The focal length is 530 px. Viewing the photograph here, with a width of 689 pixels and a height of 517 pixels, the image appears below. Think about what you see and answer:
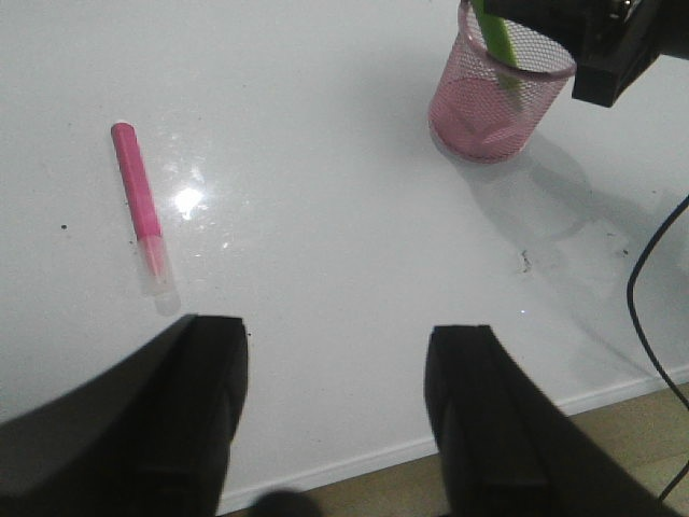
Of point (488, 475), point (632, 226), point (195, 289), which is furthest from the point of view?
point (632, 226)

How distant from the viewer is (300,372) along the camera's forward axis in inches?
12.82

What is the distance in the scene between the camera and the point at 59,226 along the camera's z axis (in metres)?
0.35

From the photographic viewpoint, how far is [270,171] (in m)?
0.39

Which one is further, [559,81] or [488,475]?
[559,81]

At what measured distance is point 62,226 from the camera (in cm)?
35.5

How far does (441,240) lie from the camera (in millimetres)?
374

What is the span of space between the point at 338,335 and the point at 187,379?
248 mm

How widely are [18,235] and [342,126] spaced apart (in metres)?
0.24

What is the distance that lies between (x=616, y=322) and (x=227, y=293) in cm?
26.0

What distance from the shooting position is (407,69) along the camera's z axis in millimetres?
439

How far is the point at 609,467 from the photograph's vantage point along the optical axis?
2.90 inches

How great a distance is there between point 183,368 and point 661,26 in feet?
0.98

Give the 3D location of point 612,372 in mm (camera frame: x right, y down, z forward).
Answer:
(172, 89, 344)

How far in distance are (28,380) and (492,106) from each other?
0.33 metres

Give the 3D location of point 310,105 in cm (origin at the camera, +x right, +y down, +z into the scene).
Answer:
(-2.7, -10.2, 41.6)

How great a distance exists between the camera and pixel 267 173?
38.5 cm

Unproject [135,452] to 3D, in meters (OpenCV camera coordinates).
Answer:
(-0.032, 0.033, 0.080)

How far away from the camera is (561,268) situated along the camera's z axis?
0.37 m

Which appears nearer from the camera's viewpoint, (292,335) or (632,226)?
(292,335)

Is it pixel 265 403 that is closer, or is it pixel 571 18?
pixel 571 18

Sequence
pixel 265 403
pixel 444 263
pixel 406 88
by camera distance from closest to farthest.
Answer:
pixel 265 403 → pixel 444 263 → pixel 406 88

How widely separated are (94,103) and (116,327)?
17.8 cm
